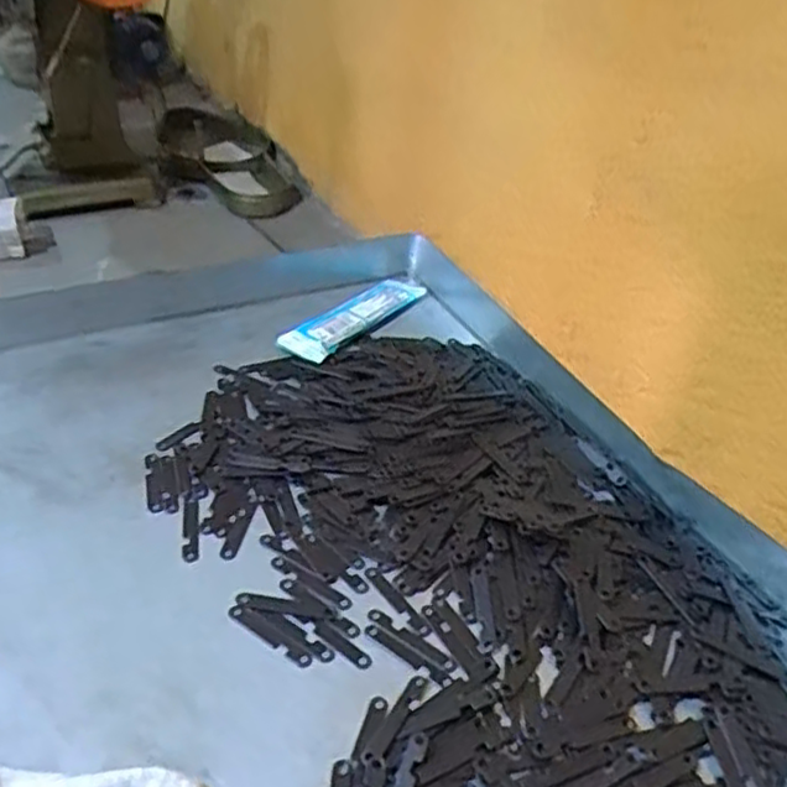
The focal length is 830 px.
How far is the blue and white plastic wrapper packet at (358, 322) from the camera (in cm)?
66.5
